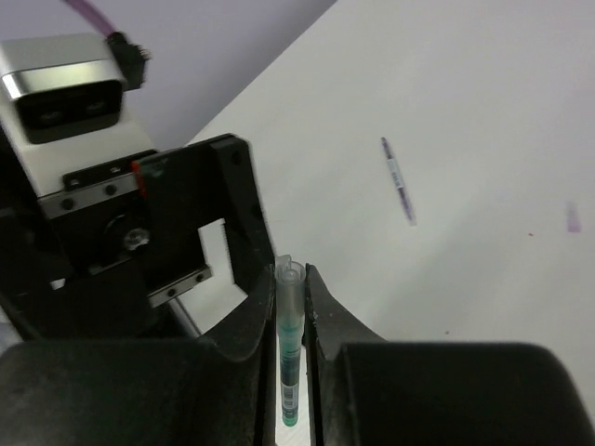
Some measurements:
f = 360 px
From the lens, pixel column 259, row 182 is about 56.1 cm away.
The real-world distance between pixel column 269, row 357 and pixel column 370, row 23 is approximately 69.2 cm.
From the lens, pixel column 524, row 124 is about 44.1 cm away.
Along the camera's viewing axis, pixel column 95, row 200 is 17.8 cm out.
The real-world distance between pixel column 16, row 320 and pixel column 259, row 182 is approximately 43.2 cm.
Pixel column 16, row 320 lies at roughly 14.4 cm from the camera.
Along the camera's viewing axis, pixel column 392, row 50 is 59.0 cm out.
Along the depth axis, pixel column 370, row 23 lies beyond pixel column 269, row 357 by 55.1 cm.
